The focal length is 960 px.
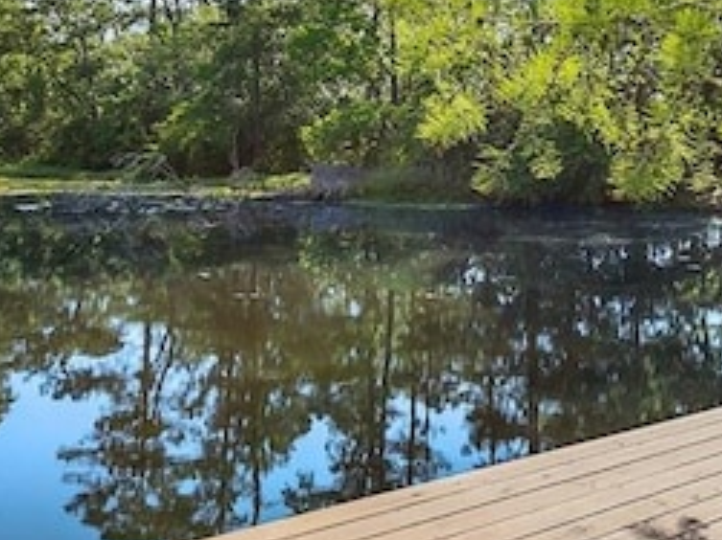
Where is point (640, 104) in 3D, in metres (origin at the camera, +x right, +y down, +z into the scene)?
(0.91, -0.53, 2.99)

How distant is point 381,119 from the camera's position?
2092 cm

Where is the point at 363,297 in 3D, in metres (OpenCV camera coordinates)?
(0.06, 0.27, 10.71)

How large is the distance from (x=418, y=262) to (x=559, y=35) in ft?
34.0

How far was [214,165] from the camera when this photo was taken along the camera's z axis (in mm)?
26788

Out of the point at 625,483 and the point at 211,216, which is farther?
the point at 211,216

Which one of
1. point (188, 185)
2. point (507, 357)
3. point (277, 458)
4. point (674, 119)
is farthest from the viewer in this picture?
point (188, 185)

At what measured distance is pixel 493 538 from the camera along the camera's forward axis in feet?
9.04

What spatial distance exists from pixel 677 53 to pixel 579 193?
1616 centimetres

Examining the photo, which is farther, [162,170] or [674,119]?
[162,170]

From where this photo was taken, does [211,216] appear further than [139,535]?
Yes

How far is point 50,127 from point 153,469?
84.5 ft

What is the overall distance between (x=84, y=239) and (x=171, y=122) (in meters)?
10.9

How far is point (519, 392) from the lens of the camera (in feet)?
23.8

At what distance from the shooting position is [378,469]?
5905 mm

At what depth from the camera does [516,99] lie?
2.84 meters

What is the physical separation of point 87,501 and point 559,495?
3.39 meters

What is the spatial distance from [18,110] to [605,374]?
26874 millimetres

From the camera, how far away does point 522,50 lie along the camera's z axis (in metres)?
3.00

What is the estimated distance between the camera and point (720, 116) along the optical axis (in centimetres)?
311

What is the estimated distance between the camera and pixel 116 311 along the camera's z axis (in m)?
10.5

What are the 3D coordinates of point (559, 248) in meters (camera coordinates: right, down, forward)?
(2.93, -0.32, 13.89)

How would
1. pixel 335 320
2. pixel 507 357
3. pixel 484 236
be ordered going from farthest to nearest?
1. pixel 484 236
2. pixel 335 320
3. pixel 507 357
